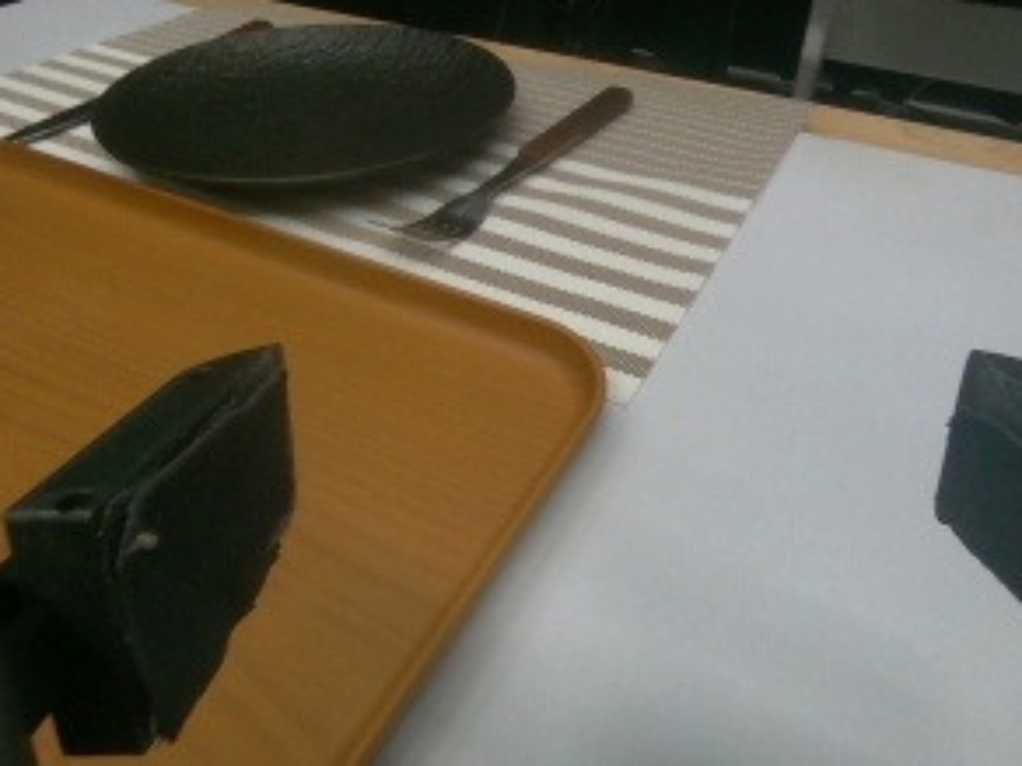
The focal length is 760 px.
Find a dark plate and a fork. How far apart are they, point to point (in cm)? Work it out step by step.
Dark plate: pixel (309, 103), depth ≈ 40.9 cm
Fork: pixel (453, 222), depth ≈ 33.0 cm
Difference in the image plane ≈ 11.6 cm
Depth difference = 40.9 - 33.0 = 7.9 cm
Total distance = √(difference in the image plane² + depth difference²) = √(11.6² + 7.9²) = 14.0 cm
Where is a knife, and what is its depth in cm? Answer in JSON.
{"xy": [71, 117], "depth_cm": 41.4}
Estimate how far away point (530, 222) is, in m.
0.33
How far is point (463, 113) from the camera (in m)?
0.39
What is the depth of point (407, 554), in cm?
20.0
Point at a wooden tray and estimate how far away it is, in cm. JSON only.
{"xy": [22, 285], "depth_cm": 28.9}
